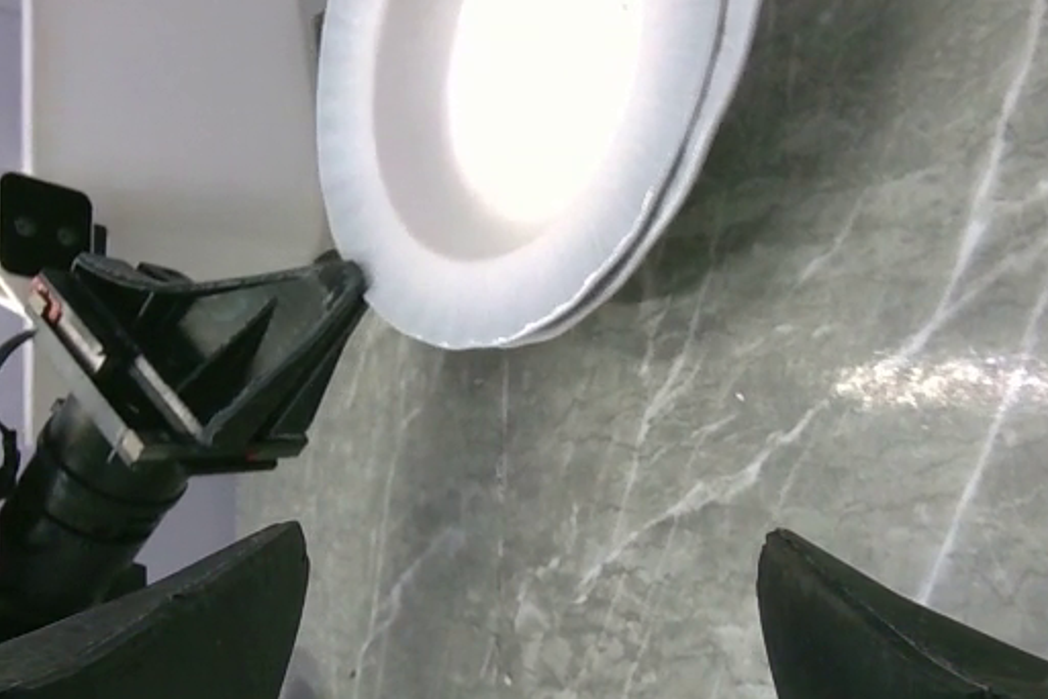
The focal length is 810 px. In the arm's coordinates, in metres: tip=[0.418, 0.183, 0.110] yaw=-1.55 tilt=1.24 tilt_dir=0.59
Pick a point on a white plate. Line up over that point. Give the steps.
White plate: pixel (464, 274)
Spot straight below the gripper: (858, 528)
Gap right in the picture ≈ -0.099 m
Gap up in the picture ≈ 0.077 m
Picture right, in the arm's axes = (cos(yaw), sin(yaw)) = (cos(-1.55), sin(-1.55)) = (0.021, -1.000)
Picture up, in the arm's axes = (-sin(yaw), cos(yaw)) = (1.000, 0.021)
Move = gap right · picture right + gap up · picture up = -0.099 · (0.021, -1.000) + 0.077 · (1.000, 0.021) = (0.075, 0.101) m
Target = tip + move = (0.418, 0.183) + (0.075, 0.101) = (0.493, 0.284) m
Distance to move = √(0.075² + 0.101²) = 0.126 m
Lined up before the move (within 0.02 m)? 0.126 ≥ 0.02, so no
